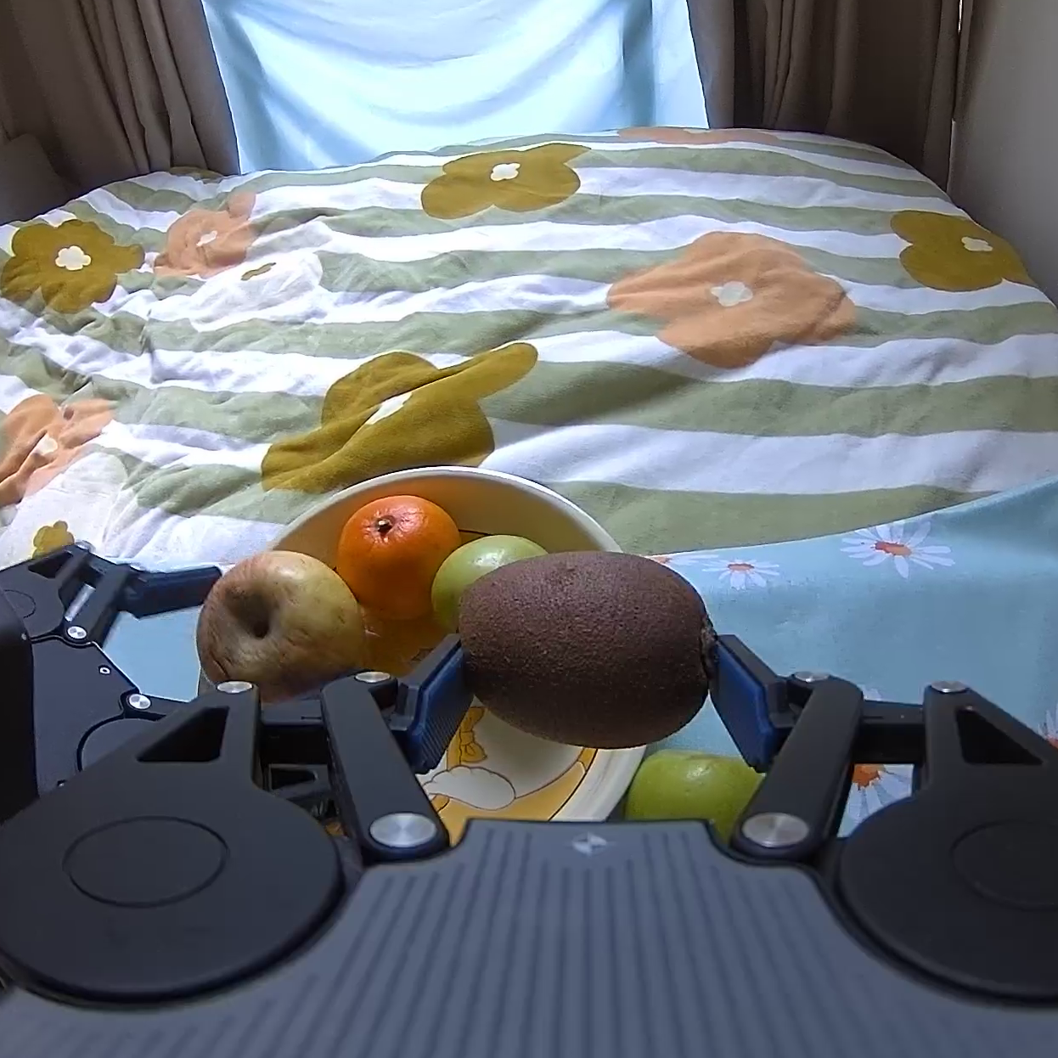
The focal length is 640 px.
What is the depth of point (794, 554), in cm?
30.9
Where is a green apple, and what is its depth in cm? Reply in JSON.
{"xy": [712, 789], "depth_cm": 18.9}
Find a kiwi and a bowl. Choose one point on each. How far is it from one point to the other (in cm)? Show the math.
Kiwi: at (585, 650), depth ~ 12.2 cm
Bowl: at (495, 769), depth ~ 23.8 cm
Offset in the image plane ~ 8.8 cm
Depth offset = 23.8 - 12.2 = 11.6 cm
Distance = sqrt(offset in the image plane**2 + depth offset**2) = sqrt(8.8**2 + 11.6**2) = 14.6 cm
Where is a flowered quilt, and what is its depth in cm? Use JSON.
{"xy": [712, 336], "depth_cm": 65.7}
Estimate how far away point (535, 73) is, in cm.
118.8
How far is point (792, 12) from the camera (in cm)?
92.9
